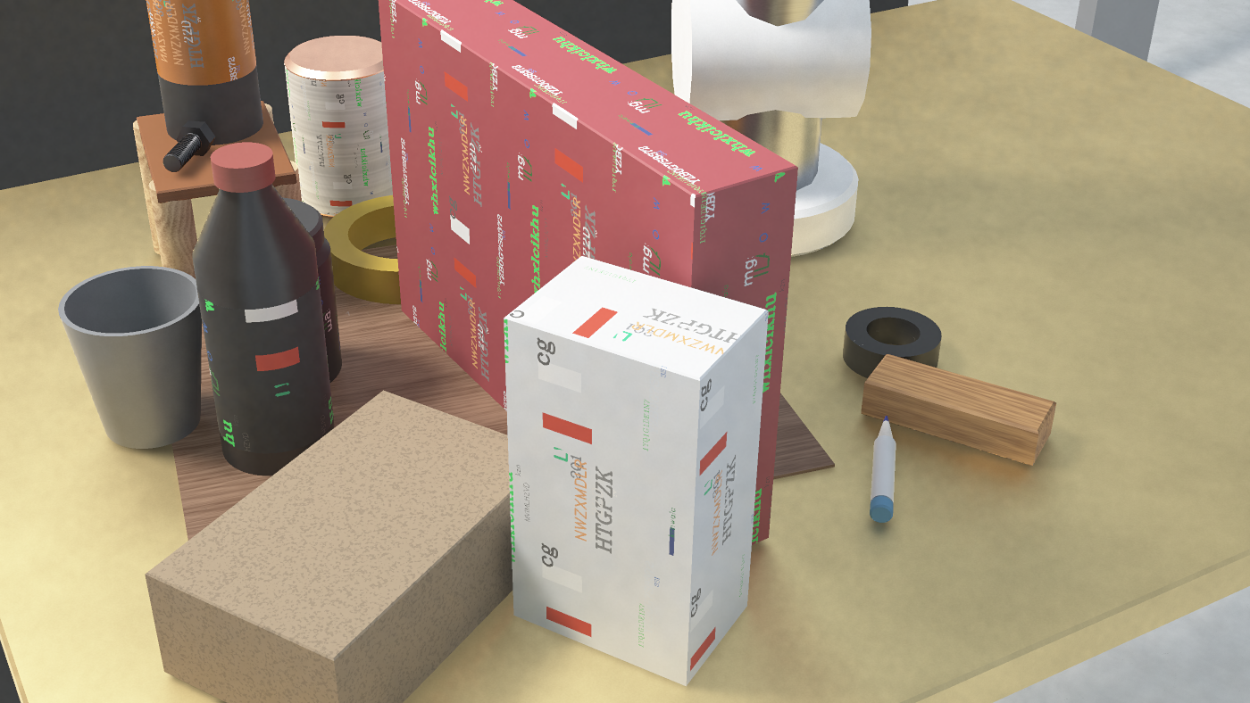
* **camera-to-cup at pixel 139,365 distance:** 81.5 cm
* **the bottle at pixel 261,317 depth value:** 78.1 cm
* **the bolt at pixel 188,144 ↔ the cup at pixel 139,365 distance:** 17.8 cm
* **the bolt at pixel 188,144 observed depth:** 93.6 cm
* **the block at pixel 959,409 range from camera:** 85.8 cm
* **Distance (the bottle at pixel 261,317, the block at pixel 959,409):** 37.8 cm
